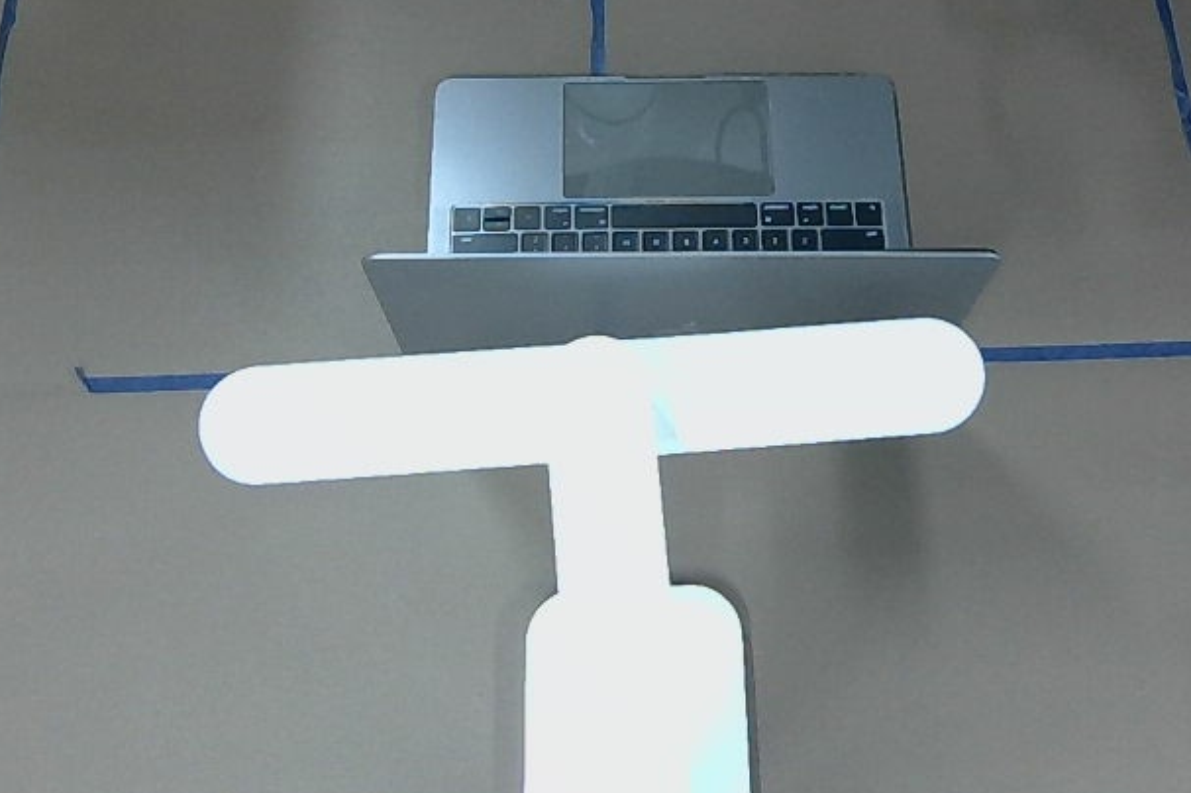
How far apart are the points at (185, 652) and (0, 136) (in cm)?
36.0
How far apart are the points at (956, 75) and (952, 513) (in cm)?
30.2
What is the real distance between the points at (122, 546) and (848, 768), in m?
0.432
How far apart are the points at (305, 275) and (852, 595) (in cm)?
38.7
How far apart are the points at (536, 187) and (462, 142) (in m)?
0.061
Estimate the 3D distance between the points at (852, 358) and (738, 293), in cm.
18.9
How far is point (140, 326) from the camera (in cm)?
83.6
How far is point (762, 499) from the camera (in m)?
0.809
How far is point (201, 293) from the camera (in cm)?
84.5
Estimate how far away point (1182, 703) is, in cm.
76.9
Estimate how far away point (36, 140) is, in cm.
88.1
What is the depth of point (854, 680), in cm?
76.8
